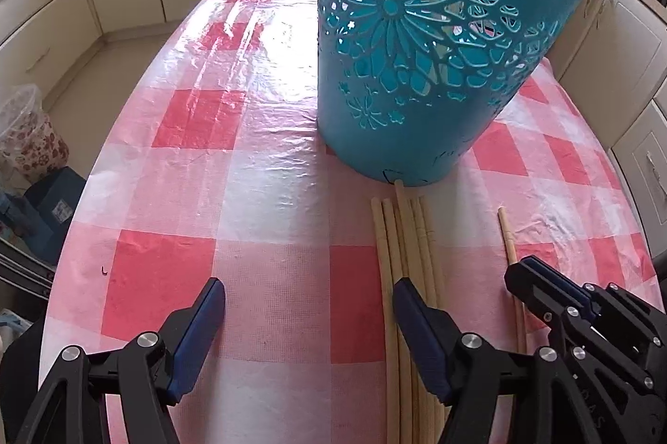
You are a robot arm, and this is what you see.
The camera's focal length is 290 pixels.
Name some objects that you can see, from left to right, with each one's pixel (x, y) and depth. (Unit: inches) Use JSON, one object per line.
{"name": "wooden stick", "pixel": [415, 271], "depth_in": 5.3}
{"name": "wooden stick", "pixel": [431, 295], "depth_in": 5.1}
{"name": "wooden stick", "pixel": [440, 286], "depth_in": 5.3}
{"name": "wooden stick", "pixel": [508, 236], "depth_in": 5.8}

